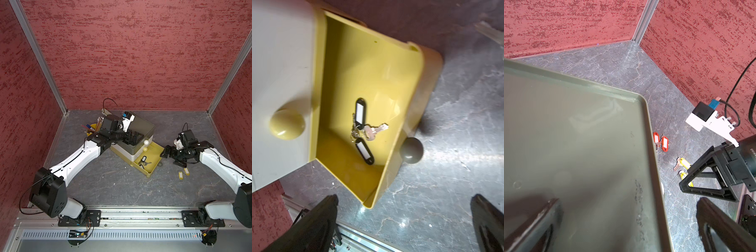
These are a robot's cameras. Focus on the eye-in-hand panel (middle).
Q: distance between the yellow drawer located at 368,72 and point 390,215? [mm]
251
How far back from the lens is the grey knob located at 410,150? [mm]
150
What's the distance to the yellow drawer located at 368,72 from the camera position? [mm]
204
